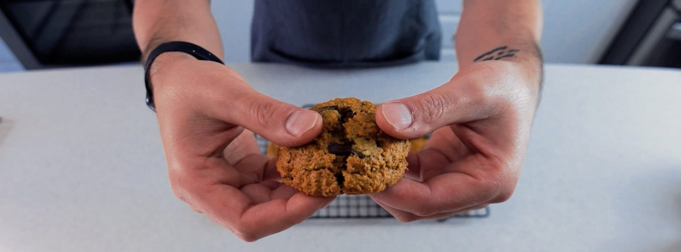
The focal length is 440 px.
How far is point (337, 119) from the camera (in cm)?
29.6
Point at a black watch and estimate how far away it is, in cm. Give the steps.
Location: (173, 48)
Edges: (144, 80), (198, 45)
Span in pixels = √((198 - 144)² + (80 - 45)²) = 64 px
Actual span ≈ 5.5 cm
Distance from the camera = focal length × actual span / span in pixels = 440 × 5.5 / 64 = 37.8 cm
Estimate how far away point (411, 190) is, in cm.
30.3
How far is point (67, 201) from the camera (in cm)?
41.4
